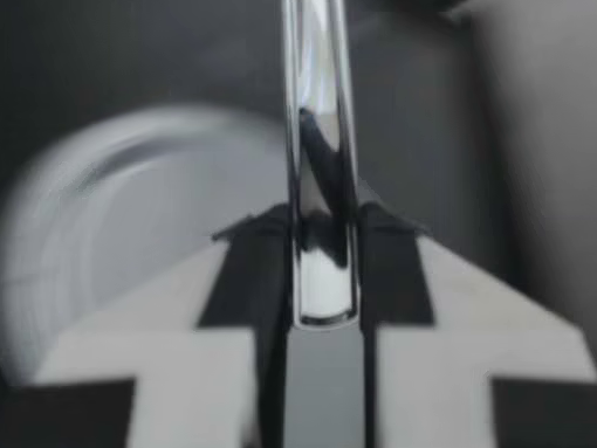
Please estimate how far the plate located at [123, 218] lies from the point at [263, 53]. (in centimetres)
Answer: That's roughly 20.8 cm.
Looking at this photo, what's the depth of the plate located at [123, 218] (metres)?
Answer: Maybe 0.429 m.
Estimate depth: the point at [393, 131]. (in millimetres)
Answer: Somewhere near 620 mm.
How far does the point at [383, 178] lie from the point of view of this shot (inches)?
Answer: The camera is 22.8 in from the point at [383, 178].
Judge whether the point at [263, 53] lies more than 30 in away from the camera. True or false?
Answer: false
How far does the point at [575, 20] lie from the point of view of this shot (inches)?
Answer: The point at [575, 20] sits about 29.0 in away.
